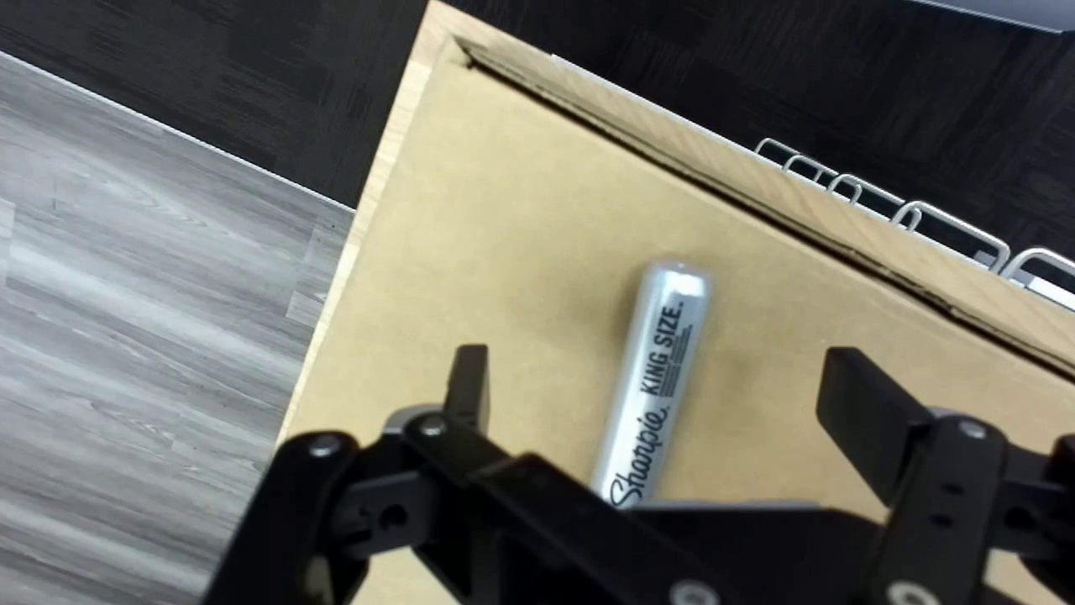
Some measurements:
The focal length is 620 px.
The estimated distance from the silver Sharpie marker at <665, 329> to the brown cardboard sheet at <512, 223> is 6 centimeters.
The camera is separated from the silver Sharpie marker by 18 centimeters.
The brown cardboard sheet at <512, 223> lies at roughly 19 centimeters from the camera.
